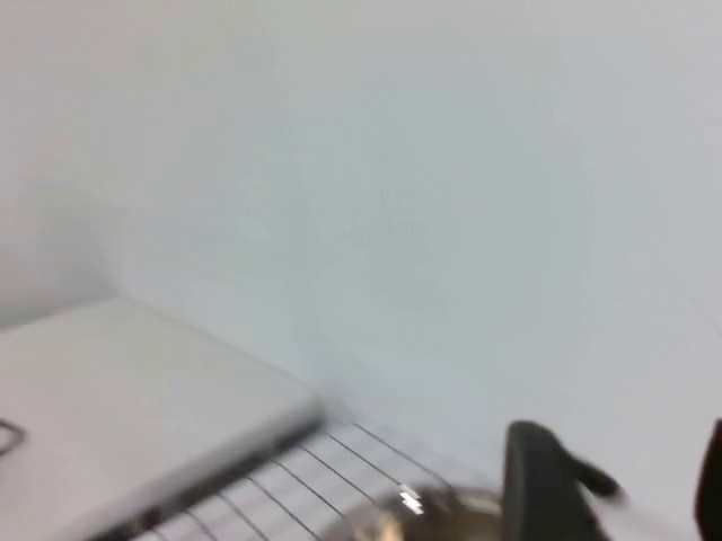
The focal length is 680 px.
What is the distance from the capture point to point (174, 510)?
0.752 metres

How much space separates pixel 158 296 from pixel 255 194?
0.362 metres

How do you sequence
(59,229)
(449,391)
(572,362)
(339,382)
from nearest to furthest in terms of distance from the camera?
(572,362) → (449,391) → (339,382) → (59,229)

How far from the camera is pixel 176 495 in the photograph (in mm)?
779

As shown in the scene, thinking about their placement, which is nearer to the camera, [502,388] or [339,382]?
[502,388]

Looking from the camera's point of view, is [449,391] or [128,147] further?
[128,147]

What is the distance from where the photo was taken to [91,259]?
3.937ft

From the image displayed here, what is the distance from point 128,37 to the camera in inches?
33.96

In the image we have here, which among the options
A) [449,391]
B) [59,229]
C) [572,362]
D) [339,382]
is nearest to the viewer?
[572,362]

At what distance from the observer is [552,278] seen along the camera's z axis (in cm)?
59.3

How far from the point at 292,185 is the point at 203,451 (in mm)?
327

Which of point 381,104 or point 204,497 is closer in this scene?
point 381,104

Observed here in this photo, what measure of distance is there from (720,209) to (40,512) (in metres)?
0.706

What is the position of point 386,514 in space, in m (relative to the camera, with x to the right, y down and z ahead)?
(0.021, 0.174, 0.521)

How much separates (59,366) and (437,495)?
0.699 m

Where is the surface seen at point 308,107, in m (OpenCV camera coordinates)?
(-0.052, -0.184, 0.709)

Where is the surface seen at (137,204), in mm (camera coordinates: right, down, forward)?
(-329, -120, 1021)

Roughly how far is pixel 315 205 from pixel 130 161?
36.5 cm

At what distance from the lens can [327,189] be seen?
0.742 meters

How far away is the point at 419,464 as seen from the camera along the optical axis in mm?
744

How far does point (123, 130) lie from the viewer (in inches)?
37.82

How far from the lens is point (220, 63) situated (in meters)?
0.771

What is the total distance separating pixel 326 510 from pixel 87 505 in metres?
0.261
